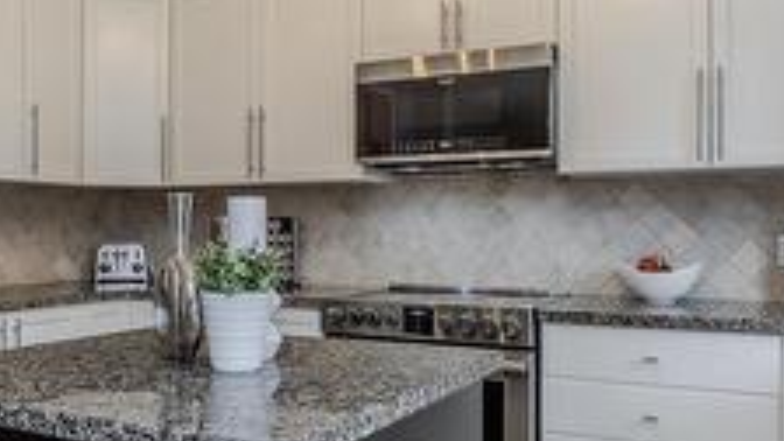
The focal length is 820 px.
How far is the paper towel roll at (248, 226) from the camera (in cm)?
213.7
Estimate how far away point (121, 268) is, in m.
4.078
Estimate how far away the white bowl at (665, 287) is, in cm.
293.6
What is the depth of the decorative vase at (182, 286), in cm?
159.2
